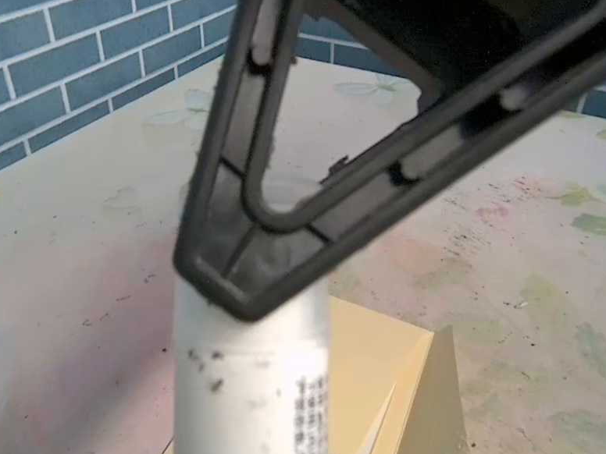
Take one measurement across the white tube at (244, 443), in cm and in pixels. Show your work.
Physical span ≈ 2.3 cm
Edges: (174, 443), (328, 444)
Span in pixels = √((328 − 174)² + (444 − 443)²) = 154 px
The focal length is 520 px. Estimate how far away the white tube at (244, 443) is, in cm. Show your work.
Distance from the camera = focal length × physical span ÷ span in pixels = 520 × 2.3 ÷ 154 = 7.8 cm
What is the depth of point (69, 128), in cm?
64.3
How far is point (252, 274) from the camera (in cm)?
7.6
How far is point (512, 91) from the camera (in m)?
0.076
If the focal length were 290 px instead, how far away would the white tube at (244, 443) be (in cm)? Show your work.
Distance from the camera = focal length × physical span ÷ span in pixels = 290 × 2.3 ÷ 154 = 4.3 cm
